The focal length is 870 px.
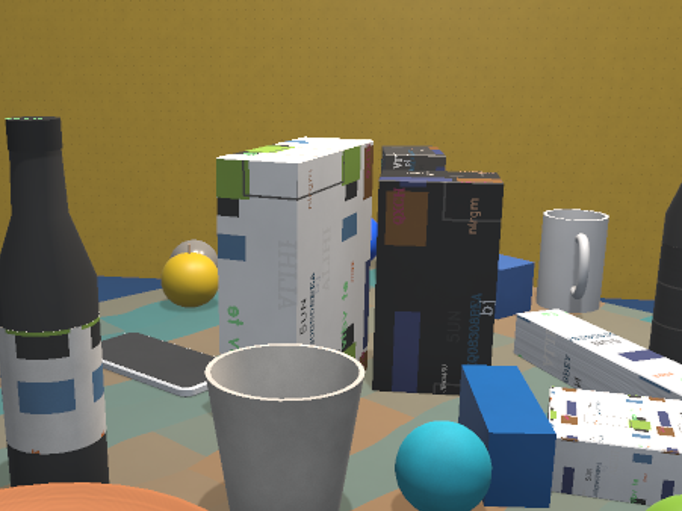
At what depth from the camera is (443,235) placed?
0.673m

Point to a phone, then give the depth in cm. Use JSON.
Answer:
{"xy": [156, 363], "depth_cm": 73.3}

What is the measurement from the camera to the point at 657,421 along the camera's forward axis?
1.874 ft

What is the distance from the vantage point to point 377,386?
70.6 cm

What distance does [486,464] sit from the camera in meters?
0.502

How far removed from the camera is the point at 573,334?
737 millimetres

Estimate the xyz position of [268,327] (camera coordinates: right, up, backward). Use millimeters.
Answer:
(-50, -50, -602)

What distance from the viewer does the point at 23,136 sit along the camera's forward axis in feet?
1.533

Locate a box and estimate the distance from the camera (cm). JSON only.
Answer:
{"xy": [608, 362], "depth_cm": 68.2}

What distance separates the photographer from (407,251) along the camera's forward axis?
678 mm

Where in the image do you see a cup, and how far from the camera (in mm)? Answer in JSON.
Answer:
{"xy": [285, 437], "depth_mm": 454}

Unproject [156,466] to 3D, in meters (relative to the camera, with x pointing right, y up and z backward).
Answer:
(-0.123, -0.141, -0.569)

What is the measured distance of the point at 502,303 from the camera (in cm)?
90.4

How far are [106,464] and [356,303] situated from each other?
0.255 metres
